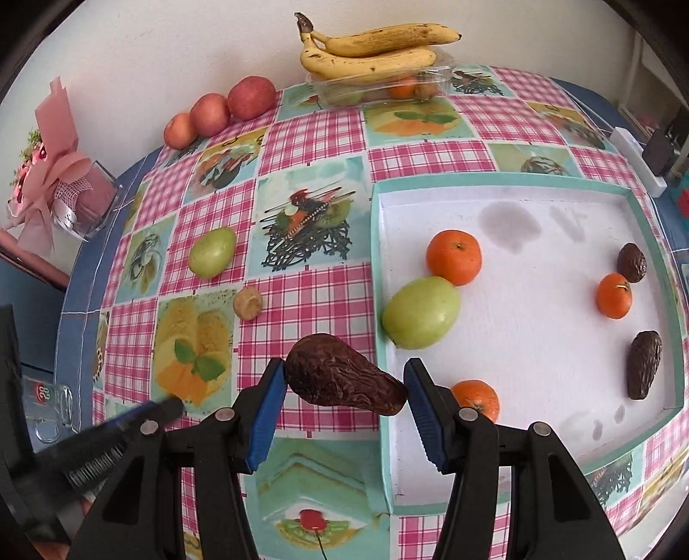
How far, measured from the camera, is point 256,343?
0.20 m

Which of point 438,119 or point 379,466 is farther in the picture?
point 438,119

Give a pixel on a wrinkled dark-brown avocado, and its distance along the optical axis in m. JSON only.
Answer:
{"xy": [342, 381], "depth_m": 0.101}

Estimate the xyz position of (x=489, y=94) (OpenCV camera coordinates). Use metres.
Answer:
(0.208, -0.287, 0.249)

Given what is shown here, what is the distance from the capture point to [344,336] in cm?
18.7

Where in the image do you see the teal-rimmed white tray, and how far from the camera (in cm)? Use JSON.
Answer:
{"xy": [376, 258], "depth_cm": 17.1}

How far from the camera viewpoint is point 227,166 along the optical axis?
287mm

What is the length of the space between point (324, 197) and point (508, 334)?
194 mm

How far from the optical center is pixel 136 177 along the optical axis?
0.40 metres

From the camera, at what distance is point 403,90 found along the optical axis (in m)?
0.25

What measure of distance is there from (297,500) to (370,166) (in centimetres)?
29.3

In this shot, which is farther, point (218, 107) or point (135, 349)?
point (218, 107)

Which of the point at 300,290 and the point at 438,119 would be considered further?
the point at 438,119

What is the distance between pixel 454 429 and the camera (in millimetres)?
68

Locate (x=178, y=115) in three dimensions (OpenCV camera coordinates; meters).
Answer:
(-0.294, -0.323, 0.320)

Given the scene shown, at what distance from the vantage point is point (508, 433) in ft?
0.21

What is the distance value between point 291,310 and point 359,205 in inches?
4.24

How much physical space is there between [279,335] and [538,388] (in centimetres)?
19.7

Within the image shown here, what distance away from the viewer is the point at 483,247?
18.1 centimetres
